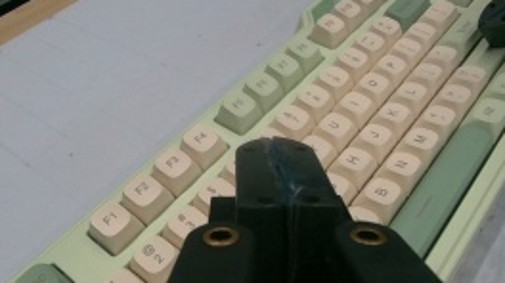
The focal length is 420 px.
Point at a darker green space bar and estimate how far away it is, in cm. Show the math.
Location: (425, 215)
Opposite edges: (427, 174), (461, 196)
Size in the image = sqrt((461 - 427)**2 + (196 - 174)**2) = 40 px
Physical size ~ 1.6 cm
Depth = focal length * physical size / size in the image = 420 * 1.6 / 40 = 16.8 cm
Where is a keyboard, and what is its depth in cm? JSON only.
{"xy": [414, 104], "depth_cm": 20.8}
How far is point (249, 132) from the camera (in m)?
0.211
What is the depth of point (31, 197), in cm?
24.2
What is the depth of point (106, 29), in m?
0.351
